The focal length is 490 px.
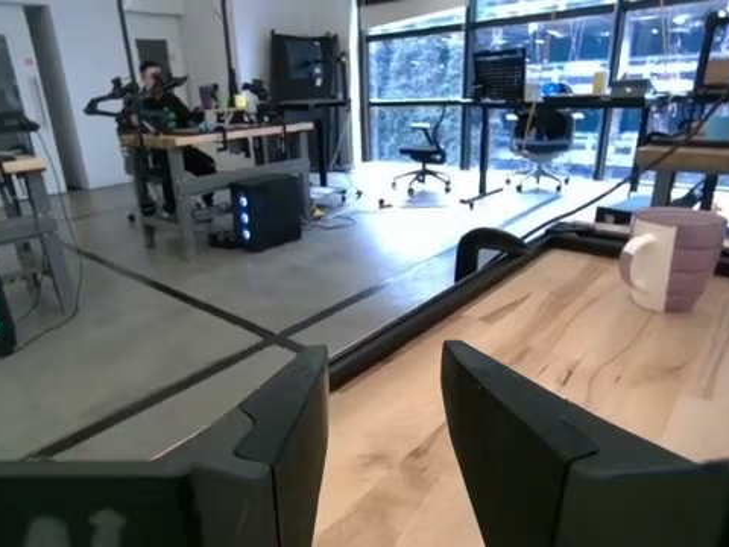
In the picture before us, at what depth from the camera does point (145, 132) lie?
290.0 centimetres

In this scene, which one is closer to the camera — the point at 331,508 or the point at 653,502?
the point at 653,502

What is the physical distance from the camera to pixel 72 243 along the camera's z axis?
367.5 centimetres

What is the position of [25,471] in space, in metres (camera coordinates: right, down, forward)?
(-0.024, 0.014, 0.034)

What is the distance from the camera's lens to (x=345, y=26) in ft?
16.76

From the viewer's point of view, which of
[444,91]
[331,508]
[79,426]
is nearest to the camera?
[331,508]

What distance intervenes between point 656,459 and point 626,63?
471.4cm

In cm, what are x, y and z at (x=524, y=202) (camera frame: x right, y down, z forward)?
(131.4, -58.3, 414.6)

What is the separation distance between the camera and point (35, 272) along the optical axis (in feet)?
8.64

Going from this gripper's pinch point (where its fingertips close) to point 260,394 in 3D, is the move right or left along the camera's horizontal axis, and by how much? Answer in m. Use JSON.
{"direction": "left", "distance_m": 0.020}

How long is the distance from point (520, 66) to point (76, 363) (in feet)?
10.98

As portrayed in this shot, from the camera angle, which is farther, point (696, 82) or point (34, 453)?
point (696, 82)

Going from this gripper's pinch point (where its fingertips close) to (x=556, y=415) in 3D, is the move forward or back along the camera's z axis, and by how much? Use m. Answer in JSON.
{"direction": "back", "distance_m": 0.038}

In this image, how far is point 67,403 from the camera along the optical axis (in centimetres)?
181.2

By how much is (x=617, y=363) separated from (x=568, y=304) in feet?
0.44

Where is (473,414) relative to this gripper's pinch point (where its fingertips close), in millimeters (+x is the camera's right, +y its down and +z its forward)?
(15, 4, -23)

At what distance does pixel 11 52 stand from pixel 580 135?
522.1cm

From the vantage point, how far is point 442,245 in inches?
130.42

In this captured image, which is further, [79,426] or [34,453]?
[79,426]

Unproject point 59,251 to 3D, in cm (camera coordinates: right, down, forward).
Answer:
(-159.8, -11.6, 248.0)

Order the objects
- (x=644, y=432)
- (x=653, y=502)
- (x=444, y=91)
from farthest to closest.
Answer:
(x=444, y=91)
(x=644, y=432)
(x=653, y=502)

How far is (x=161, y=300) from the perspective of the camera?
8.698 ft

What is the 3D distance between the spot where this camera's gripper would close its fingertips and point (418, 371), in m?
0.36

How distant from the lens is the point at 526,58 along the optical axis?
139.56 inches

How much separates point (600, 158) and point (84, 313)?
4039 millimetres

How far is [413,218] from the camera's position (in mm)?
4007

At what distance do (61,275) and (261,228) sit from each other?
4.036ft
